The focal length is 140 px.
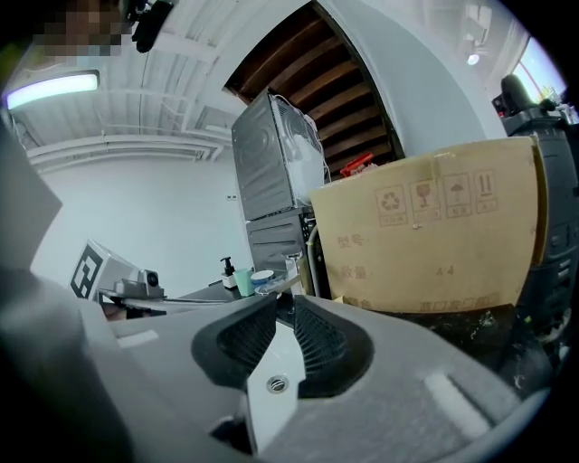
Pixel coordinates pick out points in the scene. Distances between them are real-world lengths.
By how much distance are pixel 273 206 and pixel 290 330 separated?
620 mm

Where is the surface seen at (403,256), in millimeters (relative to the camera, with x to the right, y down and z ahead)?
(216, 51, 209)

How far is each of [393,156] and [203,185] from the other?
295.4cm

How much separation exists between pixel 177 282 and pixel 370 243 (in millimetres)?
2348

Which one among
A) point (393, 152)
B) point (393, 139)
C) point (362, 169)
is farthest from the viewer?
point (393, 152)

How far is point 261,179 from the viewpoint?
0.80 metres

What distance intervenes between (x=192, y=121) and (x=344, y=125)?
187.6cm

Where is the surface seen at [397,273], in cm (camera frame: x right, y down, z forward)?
(21.8, 8.9, 22.2)

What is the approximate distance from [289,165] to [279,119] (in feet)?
1.00

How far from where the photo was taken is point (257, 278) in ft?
1.26

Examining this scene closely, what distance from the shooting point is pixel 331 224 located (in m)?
0.29

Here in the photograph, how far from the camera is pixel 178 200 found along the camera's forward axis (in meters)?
1.75

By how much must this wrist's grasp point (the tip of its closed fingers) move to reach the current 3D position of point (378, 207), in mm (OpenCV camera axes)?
(172, -92, 114)

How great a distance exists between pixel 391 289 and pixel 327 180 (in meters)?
0.78

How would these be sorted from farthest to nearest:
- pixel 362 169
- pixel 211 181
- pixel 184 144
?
pixel 211 181
pixel 184 144
pixel 362 169

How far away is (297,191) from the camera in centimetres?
69.0

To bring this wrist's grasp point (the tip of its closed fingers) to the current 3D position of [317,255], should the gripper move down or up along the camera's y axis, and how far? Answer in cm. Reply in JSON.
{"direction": "down", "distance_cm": 8.3}

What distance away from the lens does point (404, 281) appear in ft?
0.70

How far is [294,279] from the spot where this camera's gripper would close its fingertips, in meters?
0.20

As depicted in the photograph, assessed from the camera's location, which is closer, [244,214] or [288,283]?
[288,283]

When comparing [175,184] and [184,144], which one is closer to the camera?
[184,144]

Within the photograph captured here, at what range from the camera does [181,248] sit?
1712 millimetres

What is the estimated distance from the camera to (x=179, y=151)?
1650mm

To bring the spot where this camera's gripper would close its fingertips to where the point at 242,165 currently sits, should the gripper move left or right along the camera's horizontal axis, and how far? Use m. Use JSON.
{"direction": "left", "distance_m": 0.323}

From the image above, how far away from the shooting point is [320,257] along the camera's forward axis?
69.7 centimetres

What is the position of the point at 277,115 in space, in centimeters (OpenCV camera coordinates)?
(-6.2, -67.4, 67.0)

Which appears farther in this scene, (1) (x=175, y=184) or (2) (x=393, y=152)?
(1) (x=175, y=184)
